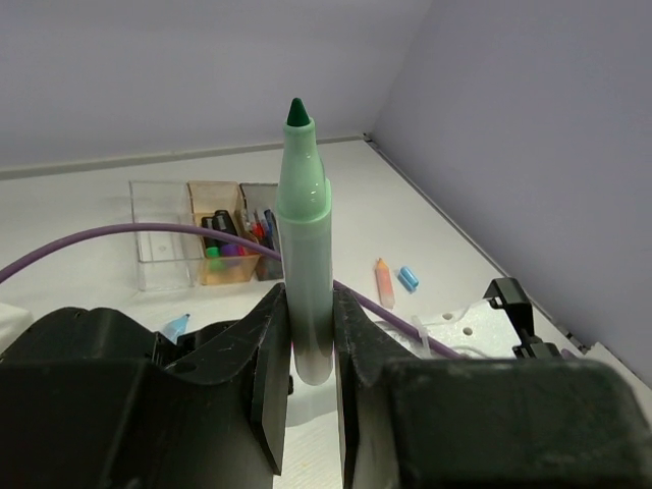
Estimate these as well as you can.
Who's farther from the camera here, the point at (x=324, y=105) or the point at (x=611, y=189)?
point at (x=324, y=105)
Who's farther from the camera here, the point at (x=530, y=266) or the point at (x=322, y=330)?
point at (x=530, y=266)
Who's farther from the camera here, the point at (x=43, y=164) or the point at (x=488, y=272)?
point at (x=488, y=272)
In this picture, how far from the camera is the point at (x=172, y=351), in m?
0.294
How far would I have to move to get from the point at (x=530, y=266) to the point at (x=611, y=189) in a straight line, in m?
0.216
